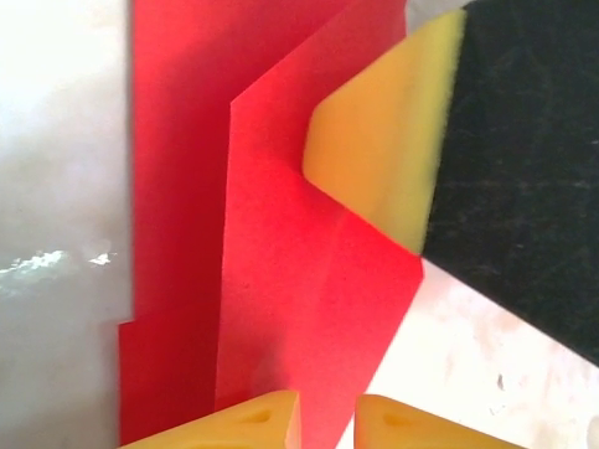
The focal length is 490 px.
Compute the depth of point x=285, y=0 in camera coordinates. Use inches. Roughly is fine.

5 in

farther from camera: point x=458, y=212 or point x=130, y=313?

Point x=130, y=313

What is the distance between point x=285, y=0 and point x=130, y=313, measured point to point? Use inches. Roughly is fine.

3 in

Which would the camera see as farther away: point x=469, y=35 or point x=132, y=20?

Point x=132, y=20

